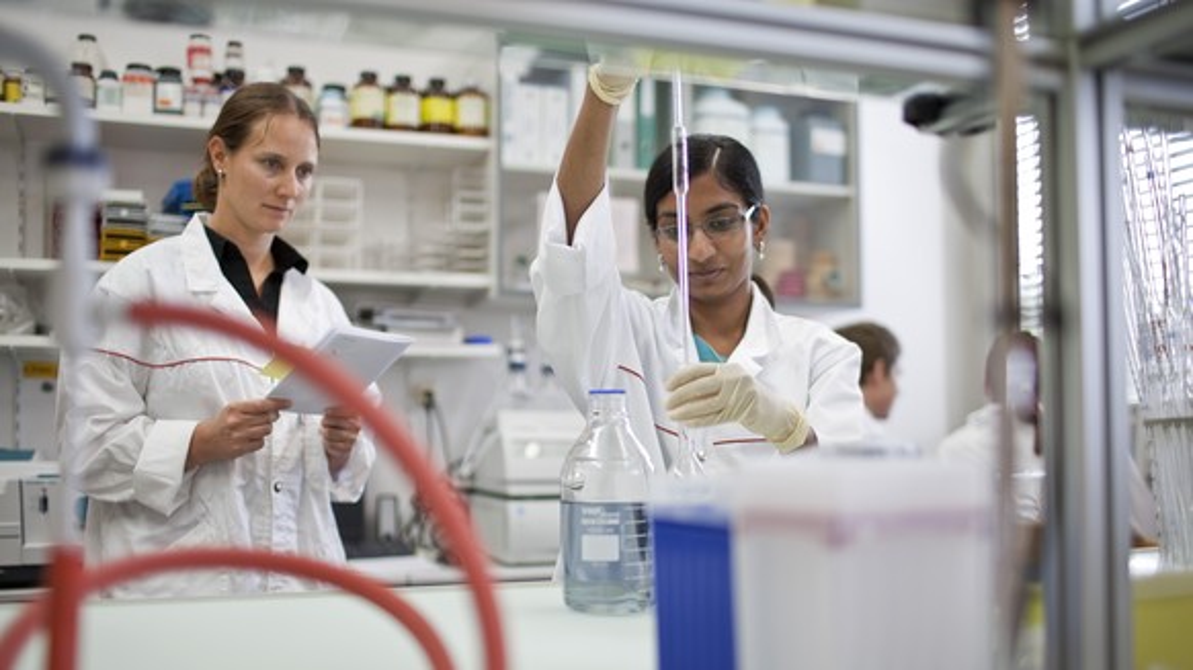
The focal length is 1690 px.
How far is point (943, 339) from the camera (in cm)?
452.9
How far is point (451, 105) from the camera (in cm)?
367.3
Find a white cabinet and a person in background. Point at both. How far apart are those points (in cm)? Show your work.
White cabinet: pixel (646, 132), depth ≈ 380.0 cm
Person in background: pixel (206, 388), depth ≈ 240.2 cm
Difference across the image ≈ 85.3 cm
Depth difference = 380.0 - 240.2 = 139.8 cm
Total distance = sqrt(difference across the image^2 + depth difference^2) = sqrt(85.3^2 + 139.8^2) = 163.8 cm
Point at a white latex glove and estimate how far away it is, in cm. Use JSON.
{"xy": [734, 404], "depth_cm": 191.7}
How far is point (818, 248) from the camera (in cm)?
418.8
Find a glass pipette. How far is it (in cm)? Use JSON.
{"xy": [679, 189], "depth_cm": 197.6}
